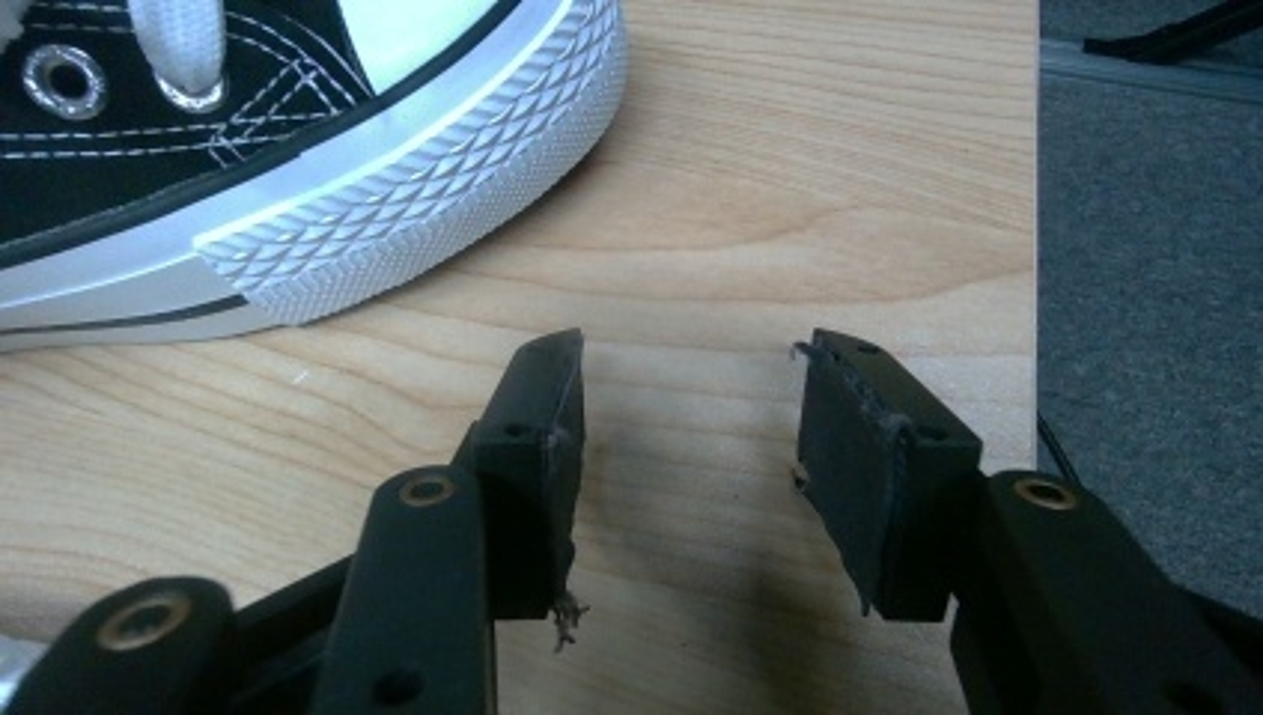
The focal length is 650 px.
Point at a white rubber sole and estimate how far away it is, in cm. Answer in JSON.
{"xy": [335, 227], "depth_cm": 10.9}
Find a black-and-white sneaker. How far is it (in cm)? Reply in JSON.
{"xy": [266, 150], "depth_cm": 10.3}
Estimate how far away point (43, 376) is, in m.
0.13
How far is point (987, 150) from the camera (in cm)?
14.3
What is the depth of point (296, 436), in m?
0.12
